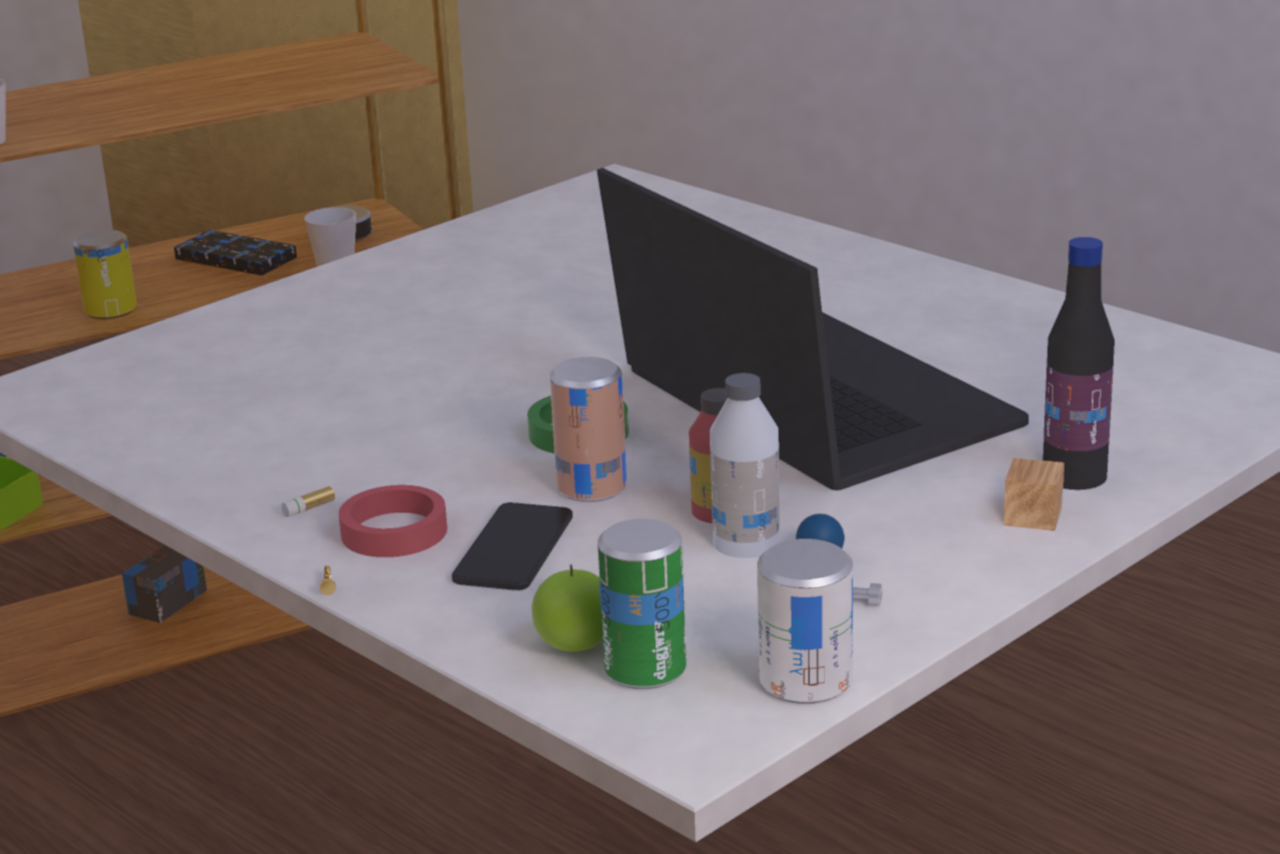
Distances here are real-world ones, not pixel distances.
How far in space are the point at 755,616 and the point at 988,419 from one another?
42.1 centimetres

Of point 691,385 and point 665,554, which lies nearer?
point 665,554

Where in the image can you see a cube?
[1033, 494]

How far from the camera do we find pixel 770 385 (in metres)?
2.051

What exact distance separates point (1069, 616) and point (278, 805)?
121.4 cm

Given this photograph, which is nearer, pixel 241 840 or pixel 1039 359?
pixel 1039 359

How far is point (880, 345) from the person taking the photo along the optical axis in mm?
2302

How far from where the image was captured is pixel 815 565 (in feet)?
5.491

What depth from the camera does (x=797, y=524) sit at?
1.971 m

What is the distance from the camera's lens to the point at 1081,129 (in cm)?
393.2

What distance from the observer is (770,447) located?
1.883 m

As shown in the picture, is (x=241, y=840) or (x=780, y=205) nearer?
(x=241, y=840)

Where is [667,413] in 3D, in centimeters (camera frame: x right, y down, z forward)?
(2.8, -1.4, 219.8)

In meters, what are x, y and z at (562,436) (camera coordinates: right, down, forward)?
(-0.071, 0.009, 2.006)

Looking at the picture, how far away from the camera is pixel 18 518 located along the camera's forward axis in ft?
10.260

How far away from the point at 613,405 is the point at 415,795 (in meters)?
1.122

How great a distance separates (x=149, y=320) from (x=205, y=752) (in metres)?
0.612

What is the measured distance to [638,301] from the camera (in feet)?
7.280
